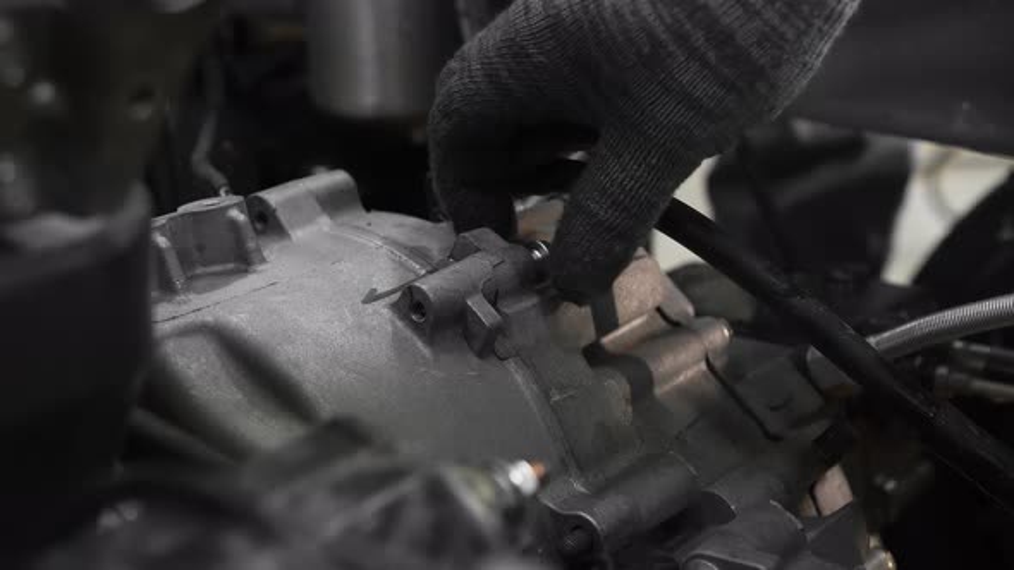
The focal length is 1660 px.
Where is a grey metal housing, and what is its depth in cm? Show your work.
Position in the image: (464, 357)
Opposite edges: (155, 280), (825, 466)
Apparent size = √((825 − 155)² + (466 − 280)²) = 695 px
Physical size ≈ 31.0 cm
Distance = focal length × physical size / apparent size = 1660 × 31.0 / 695 = 74.0 cm
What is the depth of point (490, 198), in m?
0.82
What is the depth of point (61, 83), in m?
0.51
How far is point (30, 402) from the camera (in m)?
0.50
